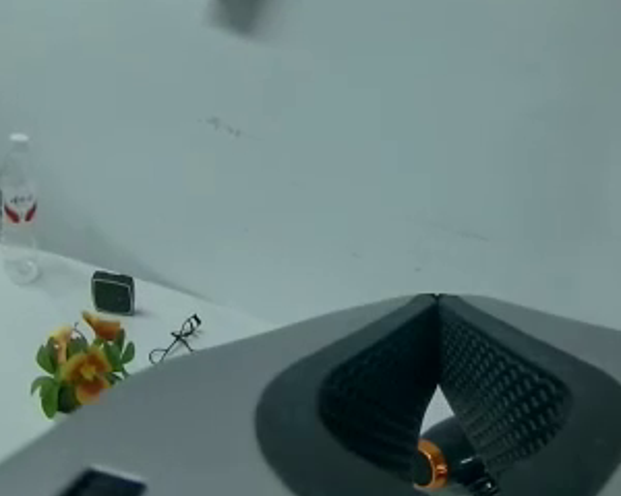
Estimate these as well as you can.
How far does the camera sit from the surface at column 617, row 275 (cm)?
approximately 45.3 cm
Is distance camera to the surface at column 456, row 29 smaller than 30 cm? (Y/N)
N
Which one is closer to the lens, the surface at column 450, row 360 or the surface at column 501, row 354, in this image?
the surface at column 501, row 354
